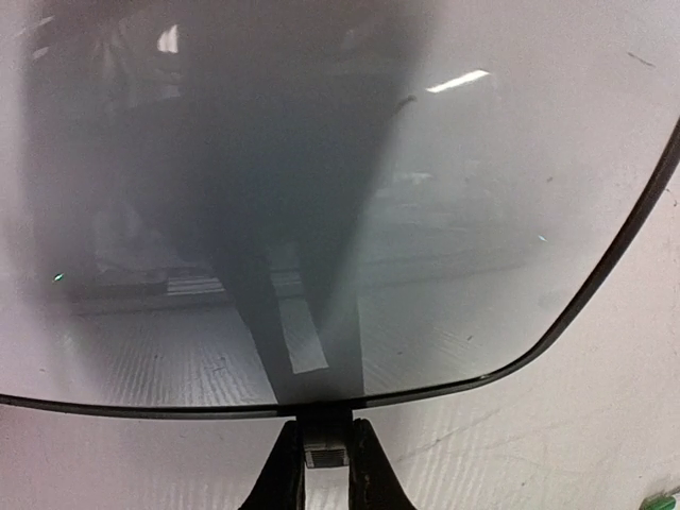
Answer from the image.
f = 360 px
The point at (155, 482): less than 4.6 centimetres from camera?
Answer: no
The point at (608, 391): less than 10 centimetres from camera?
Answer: no
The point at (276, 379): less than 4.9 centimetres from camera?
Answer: no
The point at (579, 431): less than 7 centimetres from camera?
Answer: no
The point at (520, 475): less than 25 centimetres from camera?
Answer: yes
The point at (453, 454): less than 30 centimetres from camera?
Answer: yes
